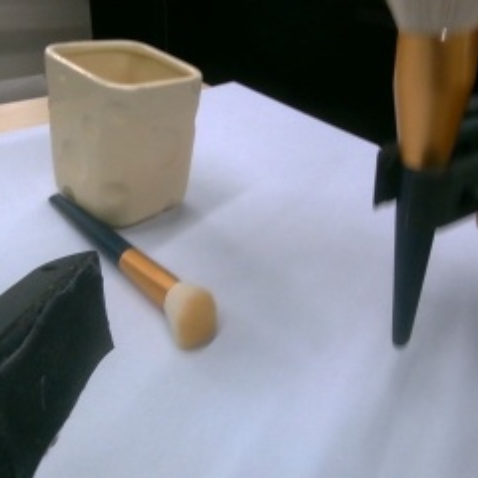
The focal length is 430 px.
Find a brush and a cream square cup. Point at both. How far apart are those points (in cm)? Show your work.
Brush: pixel (186, 301), depth ≈ 24.6 cm
Cream square cup: pixel (124, 90), depth ≈ 25.3 cm
Difference in the image plane ≈ 12.8 cm
Depth difference = 25.3 − 24.6 = 0.7 cm
Total distance = √(difference in the image plane² + depth difference²) = √(12.8² + 0.7²) = 12.8 cm
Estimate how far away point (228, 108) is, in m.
0.554
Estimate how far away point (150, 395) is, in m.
0.221
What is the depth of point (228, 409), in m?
0.224
